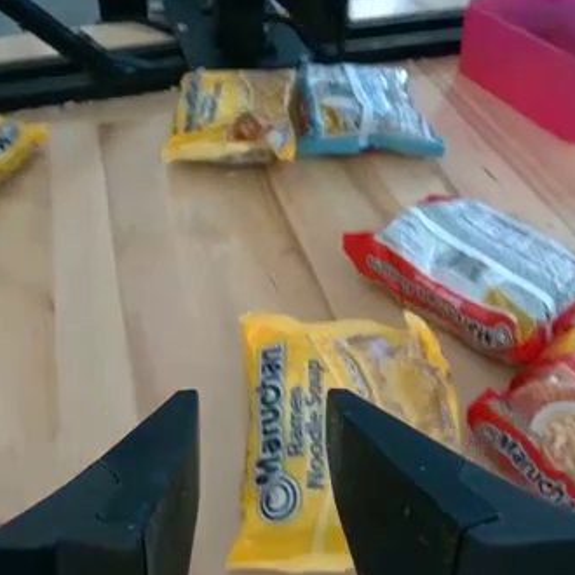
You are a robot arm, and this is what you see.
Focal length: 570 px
> If the pale blue packet located at (356, 110) and the yellow packet located at (232, 126) swapped places, which one would move rightward in the picture, the pale blue packet located at (356, 110) or the yellow packet located at (232, 126)?
the yellow packet
> To slide the yellow packet located at (232, 126) until it touches the pale blue packet located at (356, 110), which way, left or right, must the yellow packet located at (232, 126) be pushed as seen in the image?
right
